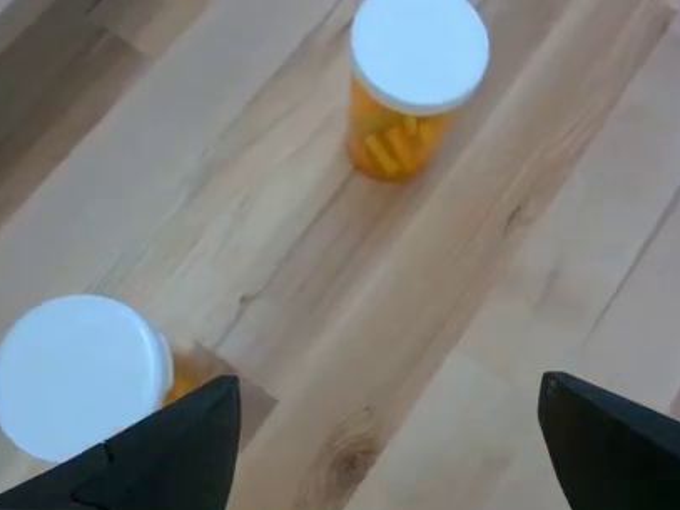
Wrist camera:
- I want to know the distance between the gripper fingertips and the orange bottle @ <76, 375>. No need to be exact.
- approx. 3in
